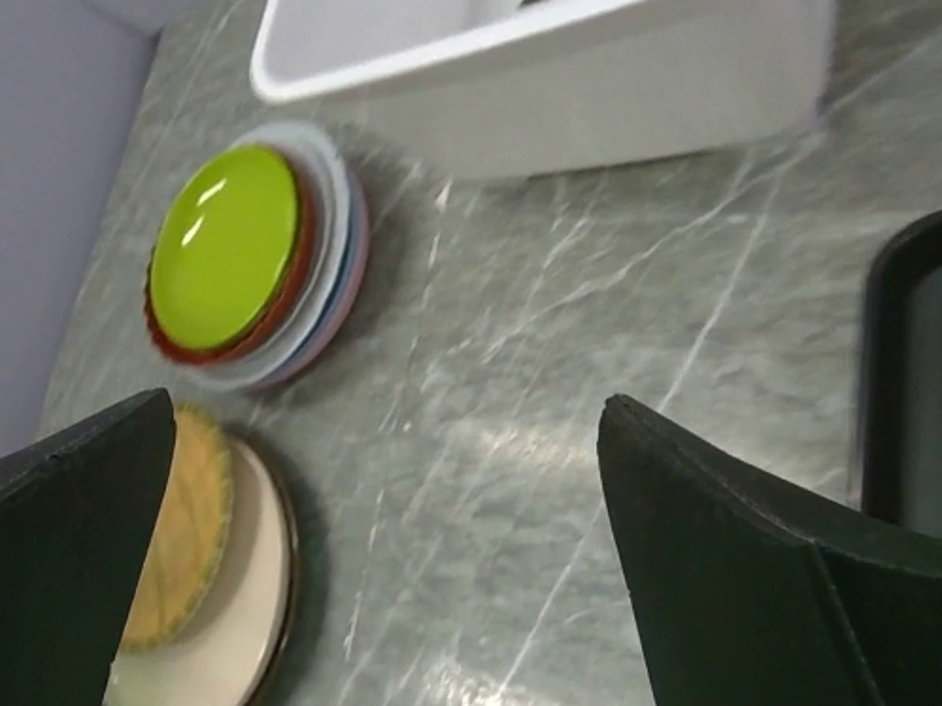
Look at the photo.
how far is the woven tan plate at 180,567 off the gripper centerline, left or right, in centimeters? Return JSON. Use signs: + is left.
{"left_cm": 15.3}
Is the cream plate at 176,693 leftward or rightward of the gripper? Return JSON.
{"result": "left"}
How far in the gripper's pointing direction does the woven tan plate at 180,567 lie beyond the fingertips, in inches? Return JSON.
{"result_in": 4.4}
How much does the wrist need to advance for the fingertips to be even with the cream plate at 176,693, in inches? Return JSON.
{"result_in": 1.6}
